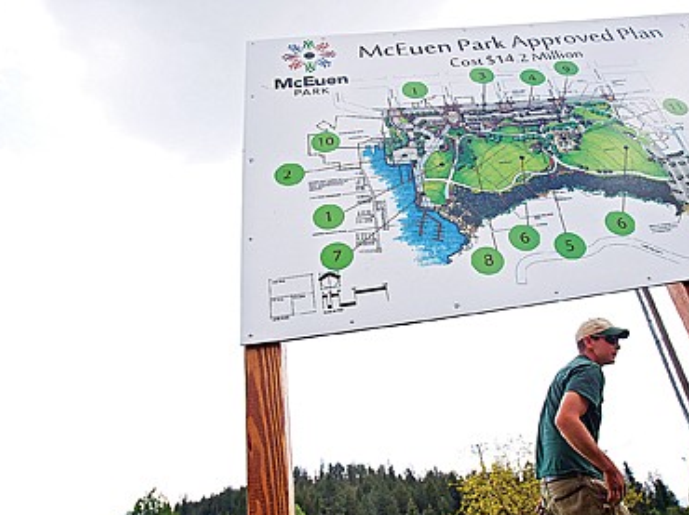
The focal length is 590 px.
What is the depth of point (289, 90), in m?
3.104
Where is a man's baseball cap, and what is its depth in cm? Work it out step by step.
Position in the image: (600, 330)
Opposite edges: (578, 330), (628, 331)
Apparent size = √((628 - 578)² + (331 - 330)²) = 50 px
True size ≈ 25.7 cm
Distance = focal length · true size / apparent size = 590 · 25.7 / 50 = 303.3 cm
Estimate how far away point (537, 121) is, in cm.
310.7
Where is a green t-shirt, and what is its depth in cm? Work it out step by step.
Position in the image: (591, 419)
Opposite edges: (553, 475), (585, 357)
Apparent size = √((585 - 553)² + (475 - 357)²) = 122 px
True size ≈ 58.4 cm
Distance = focal length · true size / apparent size = 590 · 58.4 / 122 = 282.4 cm
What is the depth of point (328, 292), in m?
2.384
